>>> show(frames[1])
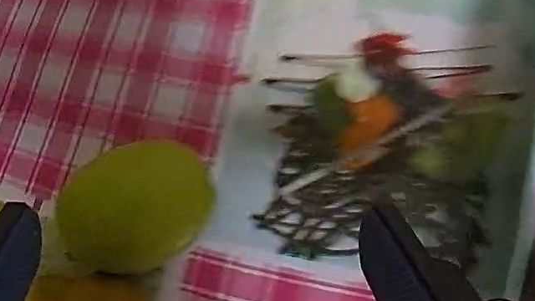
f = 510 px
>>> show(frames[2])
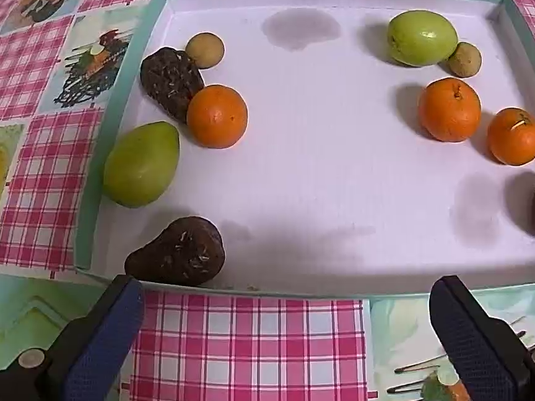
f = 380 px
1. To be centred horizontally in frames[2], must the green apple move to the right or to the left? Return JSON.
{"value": "left"}
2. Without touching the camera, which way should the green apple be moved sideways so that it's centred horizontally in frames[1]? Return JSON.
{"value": "right"}
